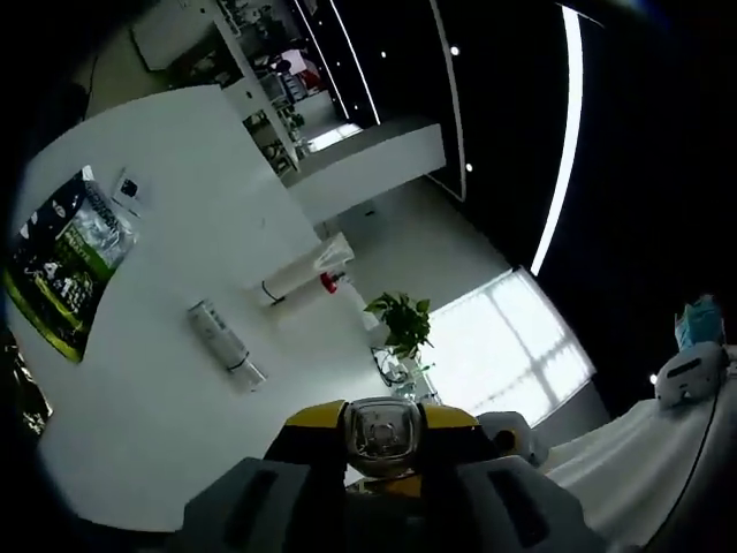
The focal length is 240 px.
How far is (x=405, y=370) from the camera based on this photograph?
4.572ft

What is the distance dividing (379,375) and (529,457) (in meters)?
0.923

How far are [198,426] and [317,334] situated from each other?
443 millimetres

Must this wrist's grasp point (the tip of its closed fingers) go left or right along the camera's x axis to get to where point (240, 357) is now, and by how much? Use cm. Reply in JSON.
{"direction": "left", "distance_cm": 15.3}

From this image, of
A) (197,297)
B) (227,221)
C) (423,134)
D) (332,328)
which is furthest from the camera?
(423,134)

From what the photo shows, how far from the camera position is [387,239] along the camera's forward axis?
3.418 m

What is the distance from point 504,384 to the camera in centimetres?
236.2

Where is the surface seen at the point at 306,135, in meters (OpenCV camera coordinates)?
(-1.656, -3.527, 4.520)

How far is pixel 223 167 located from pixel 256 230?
0.611 ft

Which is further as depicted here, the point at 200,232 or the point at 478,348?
the point at 478,348

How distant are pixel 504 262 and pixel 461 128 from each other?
185.0 cm

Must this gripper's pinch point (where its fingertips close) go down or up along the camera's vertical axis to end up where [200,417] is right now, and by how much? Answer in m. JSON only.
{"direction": "down", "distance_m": 0.066}

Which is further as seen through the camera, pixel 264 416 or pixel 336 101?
pixel 336 101

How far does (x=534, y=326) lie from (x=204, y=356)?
320.7 cm

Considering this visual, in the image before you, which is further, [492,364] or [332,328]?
[492,364]

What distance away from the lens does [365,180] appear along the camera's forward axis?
2855 millimetres

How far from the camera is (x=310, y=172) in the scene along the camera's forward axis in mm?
2566

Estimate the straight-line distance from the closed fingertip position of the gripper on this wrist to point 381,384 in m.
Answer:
0.917

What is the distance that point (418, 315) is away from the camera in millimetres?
1344

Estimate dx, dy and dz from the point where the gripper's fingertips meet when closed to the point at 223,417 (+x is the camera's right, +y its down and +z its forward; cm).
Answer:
(-15.6, 7.8, 6.0)

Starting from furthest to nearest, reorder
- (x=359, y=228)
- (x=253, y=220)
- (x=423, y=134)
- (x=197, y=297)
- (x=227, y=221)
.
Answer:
(x=359, y=228) → (x=423, y=134) → (x=253, y=220) → (x=227, y=221) → (x=197, y=297)

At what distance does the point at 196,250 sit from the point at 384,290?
2.847 metres

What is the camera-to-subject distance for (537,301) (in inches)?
106.42

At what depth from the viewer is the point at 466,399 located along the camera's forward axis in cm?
238.0

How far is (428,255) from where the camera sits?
322.3 centimetres

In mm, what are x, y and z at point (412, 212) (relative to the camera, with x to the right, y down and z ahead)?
(506, -1199, 3571)

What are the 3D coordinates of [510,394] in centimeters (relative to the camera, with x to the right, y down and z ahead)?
(148.5, 117.7, 229.0)
